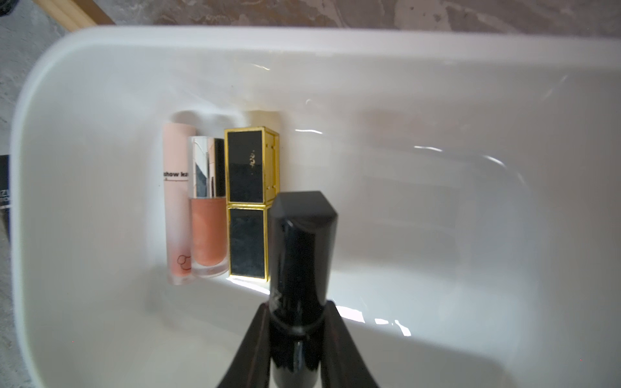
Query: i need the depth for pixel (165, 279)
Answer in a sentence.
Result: Judging by eye, pixel (165, 279) is 5.9 inches from the camera.
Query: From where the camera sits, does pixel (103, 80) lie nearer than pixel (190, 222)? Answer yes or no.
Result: Yes
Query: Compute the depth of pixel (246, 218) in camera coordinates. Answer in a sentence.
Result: Relative to the camera, pixel (246, 218) sits at a depth of 4.5 inches.
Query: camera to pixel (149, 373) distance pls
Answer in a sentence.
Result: Judging by eye, pixel (149, 373) is 4.9 inches from the camera.
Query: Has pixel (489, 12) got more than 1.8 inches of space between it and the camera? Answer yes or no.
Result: Yes
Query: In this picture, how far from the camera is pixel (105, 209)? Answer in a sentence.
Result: Along the camera's viewing axis, pixel (105, 209) is 4.8 inches out.
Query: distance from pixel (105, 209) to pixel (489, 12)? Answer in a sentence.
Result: The distance from pixel (105, 209) to pixel (489, 12) is 8.7 inches.
